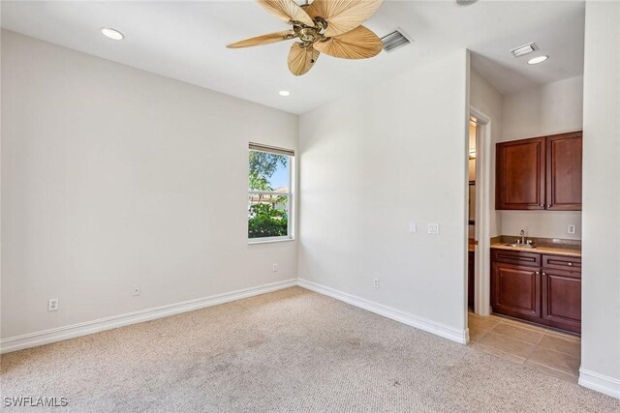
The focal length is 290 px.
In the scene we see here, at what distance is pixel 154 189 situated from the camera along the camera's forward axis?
3426 mm

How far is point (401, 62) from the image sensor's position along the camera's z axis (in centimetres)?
309

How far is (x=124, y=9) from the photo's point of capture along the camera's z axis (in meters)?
2.29

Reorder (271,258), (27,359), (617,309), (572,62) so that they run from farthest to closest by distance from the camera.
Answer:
(271,258), (572,62), (27,359), (617,309)

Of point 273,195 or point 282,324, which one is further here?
point 273,195

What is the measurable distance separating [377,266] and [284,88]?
2.61 m

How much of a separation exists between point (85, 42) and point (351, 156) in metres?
3.13

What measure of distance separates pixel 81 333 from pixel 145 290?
67 centimetres

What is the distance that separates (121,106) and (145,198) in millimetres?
1040

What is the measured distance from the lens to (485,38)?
8.57 feet

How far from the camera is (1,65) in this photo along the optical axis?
258 cm

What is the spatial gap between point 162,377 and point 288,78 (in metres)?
3.28

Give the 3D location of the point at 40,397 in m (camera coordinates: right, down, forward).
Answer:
(-1.88, 1.33, 2.02)

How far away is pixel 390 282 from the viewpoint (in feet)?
11.6

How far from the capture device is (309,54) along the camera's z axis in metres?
2.27

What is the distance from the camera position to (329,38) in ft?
6.68

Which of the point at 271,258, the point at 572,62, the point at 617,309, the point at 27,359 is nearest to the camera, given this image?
the point at 617,309

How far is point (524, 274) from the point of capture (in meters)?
3.35

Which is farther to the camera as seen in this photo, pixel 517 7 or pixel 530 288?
pixel 530 288

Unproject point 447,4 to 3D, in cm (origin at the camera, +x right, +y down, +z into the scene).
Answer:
(103, -153, 219)

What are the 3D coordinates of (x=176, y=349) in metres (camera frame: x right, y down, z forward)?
(-1.24, 1.34, 2.70)

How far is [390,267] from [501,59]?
2526 millimetres
